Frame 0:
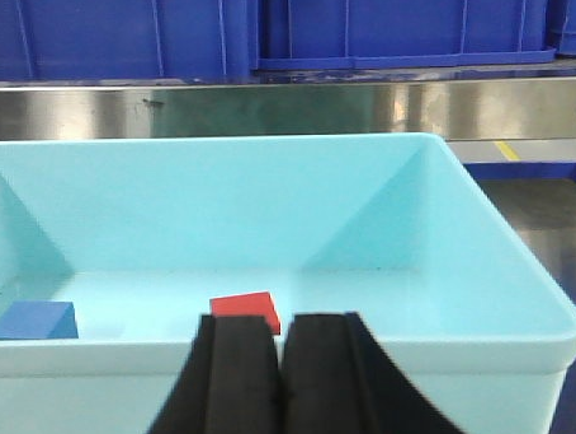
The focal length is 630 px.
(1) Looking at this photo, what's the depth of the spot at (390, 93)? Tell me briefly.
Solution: Depth: 22.1 inches.
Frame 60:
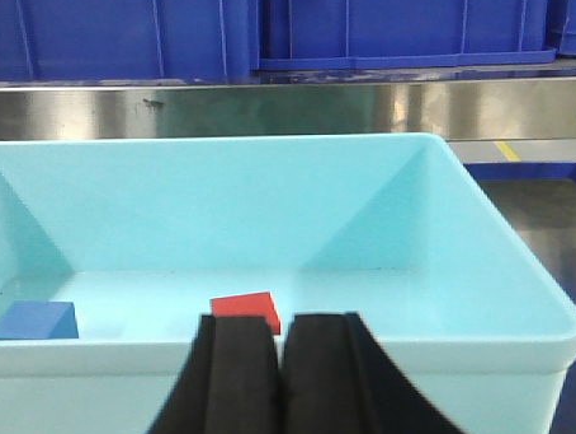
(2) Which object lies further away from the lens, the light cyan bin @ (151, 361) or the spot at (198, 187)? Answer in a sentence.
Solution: It would be the spot at (198, 187).
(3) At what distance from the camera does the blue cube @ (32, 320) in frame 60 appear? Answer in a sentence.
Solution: The camera is 13.3 inches from the blue cube @ (32, 320) in frame 60.
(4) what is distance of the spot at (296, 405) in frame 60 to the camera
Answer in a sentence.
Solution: The spot at (296, 405) in frame 60 sits about 3.5 inches away.
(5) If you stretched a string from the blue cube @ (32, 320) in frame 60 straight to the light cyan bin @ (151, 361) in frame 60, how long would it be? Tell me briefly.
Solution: Straight line: 6.7 inches.
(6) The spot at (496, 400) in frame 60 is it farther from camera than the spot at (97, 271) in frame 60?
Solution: no
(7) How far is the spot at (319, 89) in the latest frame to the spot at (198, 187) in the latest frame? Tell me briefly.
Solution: roughly 7.6 inches
